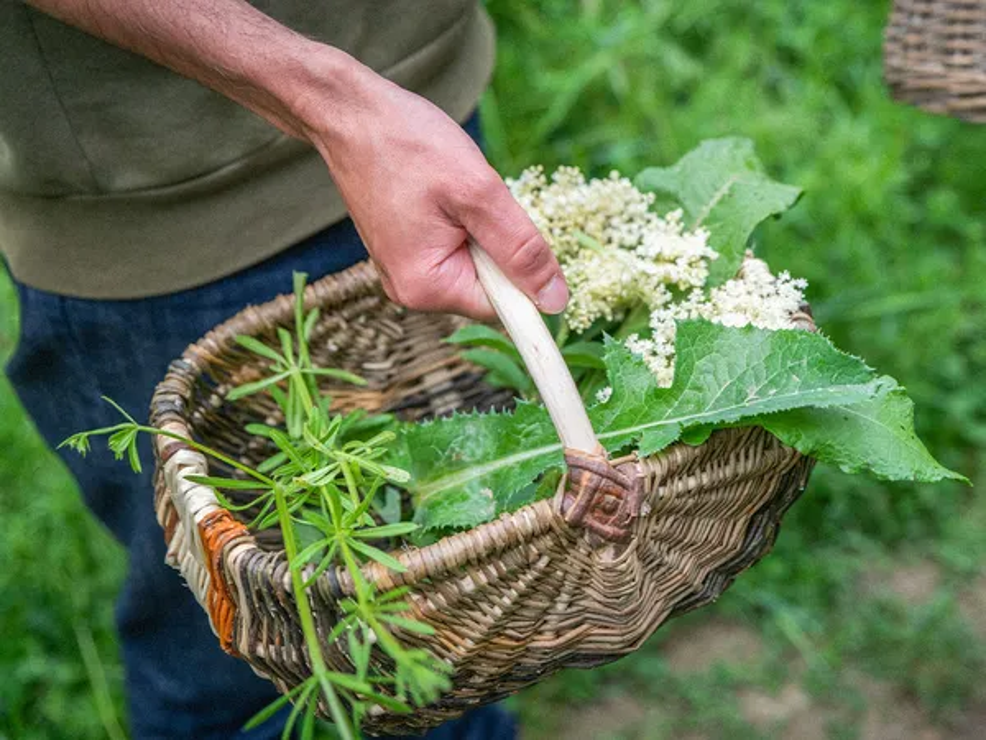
[INFO] the wicker basket at (482, 569) depth estimate: 92 cm
[INFO] depth reading for the large green leaf at (630, 416): 101 cm
[INFO] the woven basket handle distance from lens: 93 cm
[INFO] point-to-point distance the woven basket handle at (567, 413)–the wicker basket at (482, 569): 10 cm
[INFO] 3D distance between the white flower cluster at (645, 265) and the spot at pixel (58, 191): 39 cm
